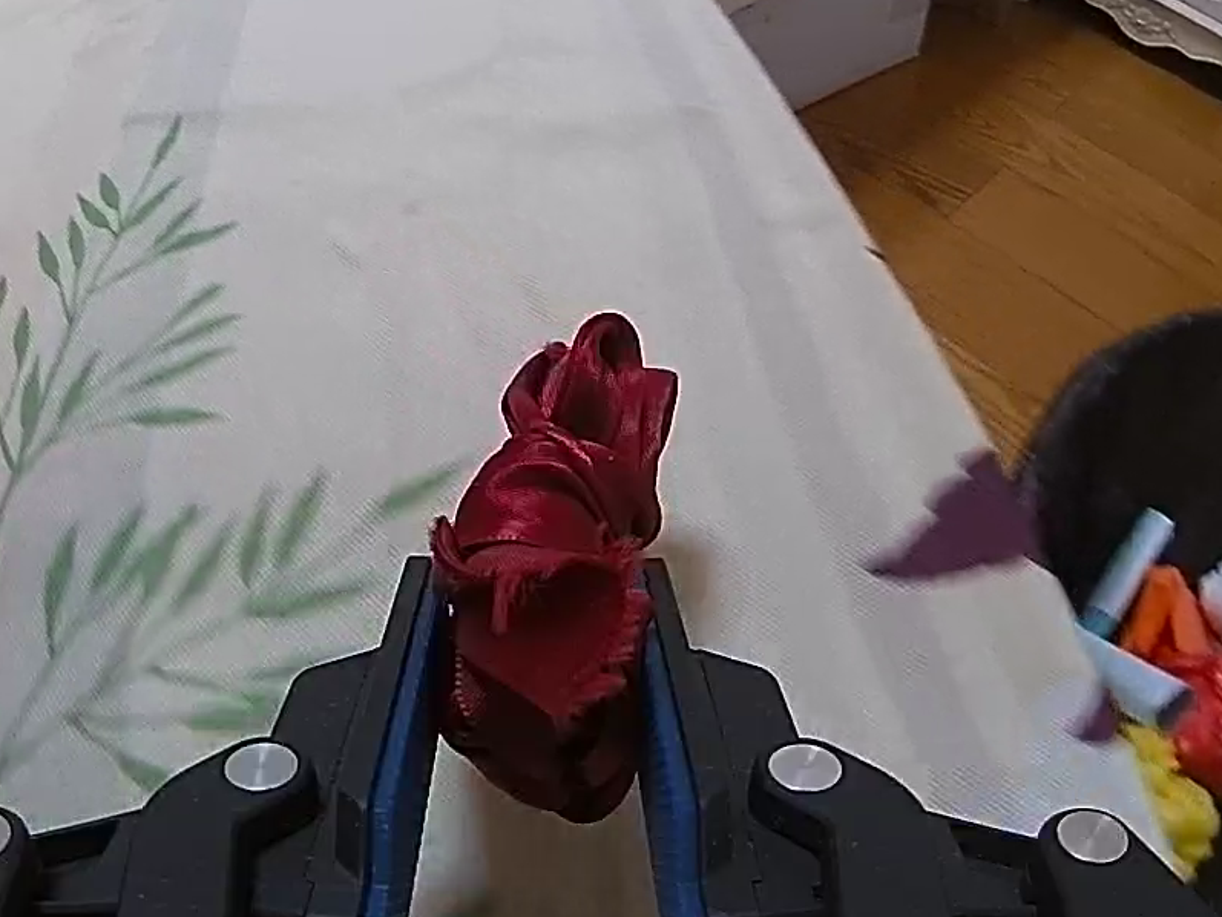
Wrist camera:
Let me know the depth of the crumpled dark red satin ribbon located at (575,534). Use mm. 106mm
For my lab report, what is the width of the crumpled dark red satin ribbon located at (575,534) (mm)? 24mm
